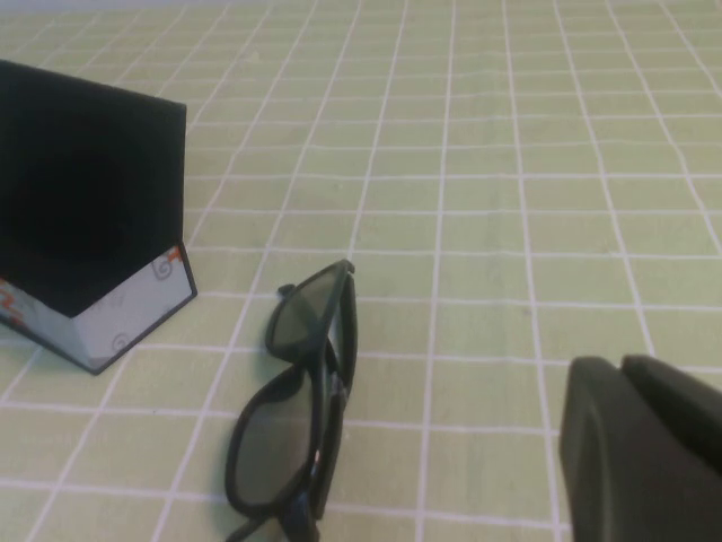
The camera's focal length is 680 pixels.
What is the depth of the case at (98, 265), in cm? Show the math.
Physical size ≈ 14.3 cm
Edge pixels: (98, 84), (98, 373)
Size in pixels = 373 - 84 = 289 px
Depth = focal length · physical size / size in pixels = 680 · 14.3 / 289 = 33.6 cm
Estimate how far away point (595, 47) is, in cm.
61.0
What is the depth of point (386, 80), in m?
0.593
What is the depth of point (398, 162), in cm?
48.4
